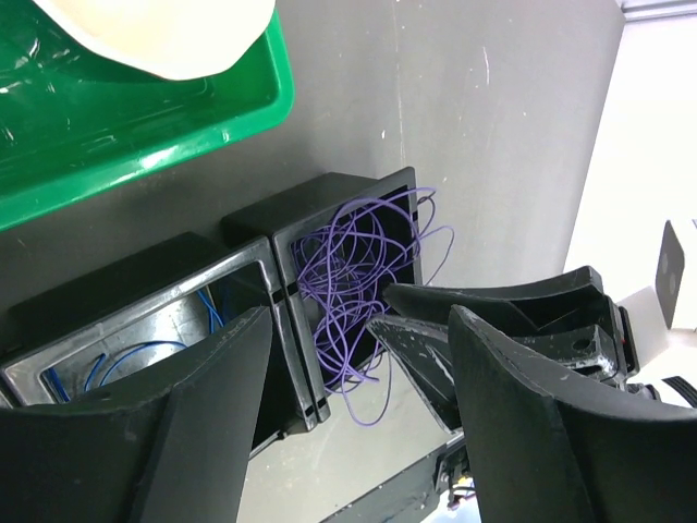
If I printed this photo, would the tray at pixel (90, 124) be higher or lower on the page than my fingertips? higher
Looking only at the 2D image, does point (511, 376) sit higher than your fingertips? no
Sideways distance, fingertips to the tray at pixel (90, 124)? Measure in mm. left: 136 mm
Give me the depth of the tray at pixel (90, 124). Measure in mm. around 215 mm
